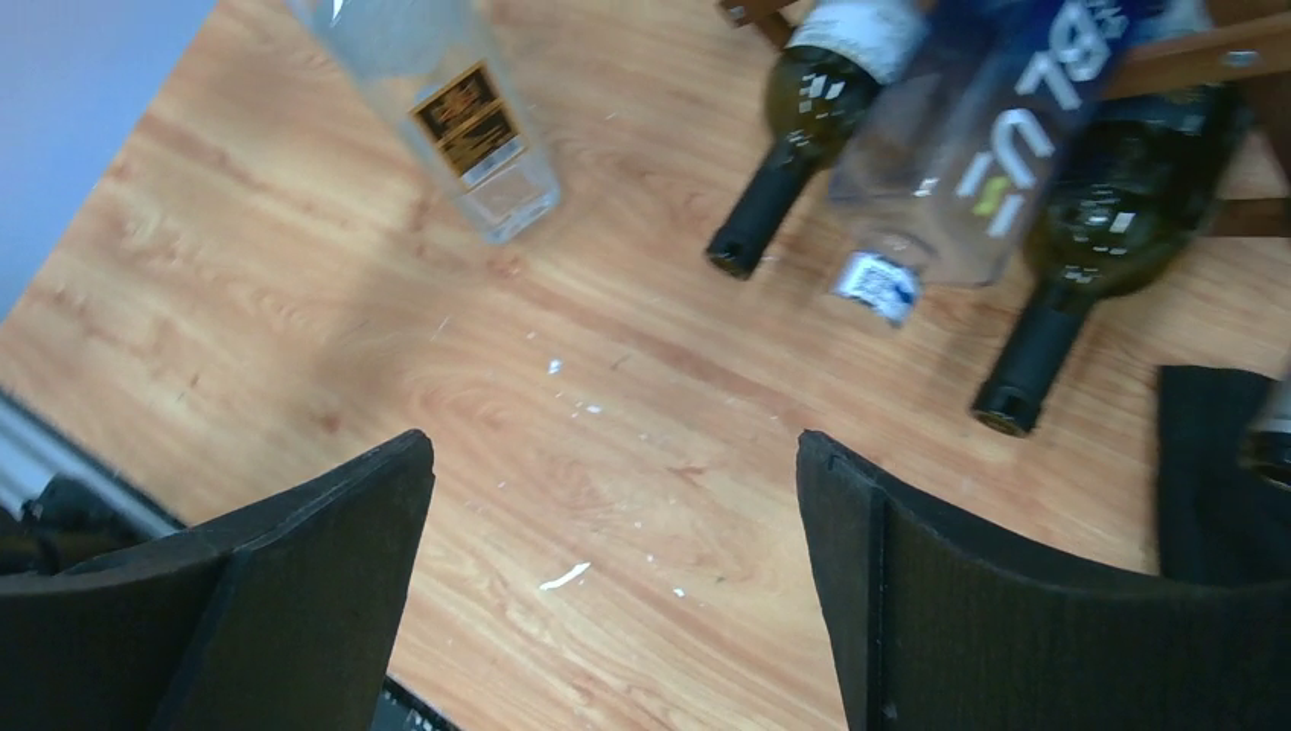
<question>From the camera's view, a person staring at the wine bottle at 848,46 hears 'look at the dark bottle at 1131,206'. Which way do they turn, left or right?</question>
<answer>right</answer>
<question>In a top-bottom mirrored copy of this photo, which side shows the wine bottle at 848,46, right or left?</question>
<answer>right</answer>
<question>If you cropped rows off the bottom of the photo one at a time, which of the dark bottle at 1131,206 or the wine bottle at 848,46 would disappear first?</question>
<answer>the dark bottle</answer>
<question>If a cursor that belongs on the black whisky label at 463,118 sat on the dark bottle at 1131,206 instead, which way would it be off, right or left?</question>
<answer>right</answer>
